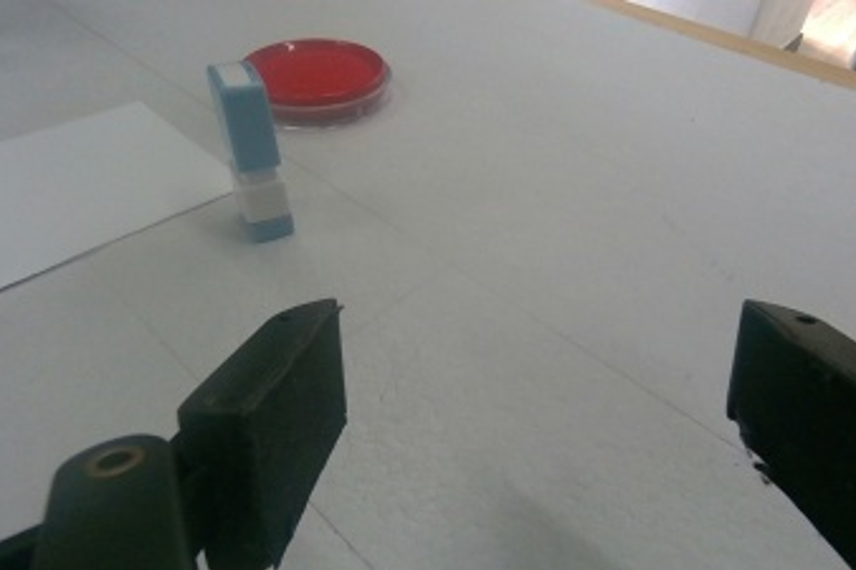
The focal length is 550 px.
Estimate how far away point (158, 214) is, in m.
0.220
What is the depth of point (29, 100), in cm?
27.7
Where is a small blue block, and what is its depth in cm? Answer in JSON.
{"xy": [241, 100], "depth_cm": 17.4}
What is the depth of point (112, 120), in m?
0.267
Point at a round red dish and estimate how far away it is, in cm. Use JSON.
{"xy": [322, 74], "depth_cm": 28.8}
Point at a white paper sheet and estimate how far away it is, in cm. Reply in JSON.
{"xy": [69, 186], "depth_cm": 22.9}
